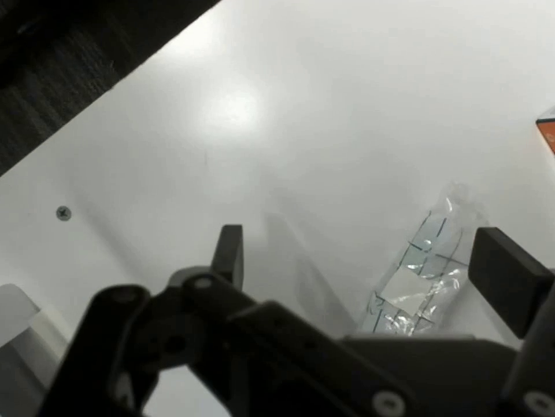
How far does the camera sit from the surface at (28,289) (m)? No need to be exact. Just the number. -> 0.23
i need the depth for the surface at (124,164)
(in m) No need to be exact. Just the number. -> 0.22
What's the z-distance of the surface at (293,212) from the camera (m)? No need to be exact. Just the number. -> 0.22
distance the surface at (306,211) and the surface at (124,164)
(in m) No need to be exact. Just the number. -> 0.10
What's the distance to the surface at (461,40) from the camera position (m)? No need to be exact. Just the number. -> 0.21
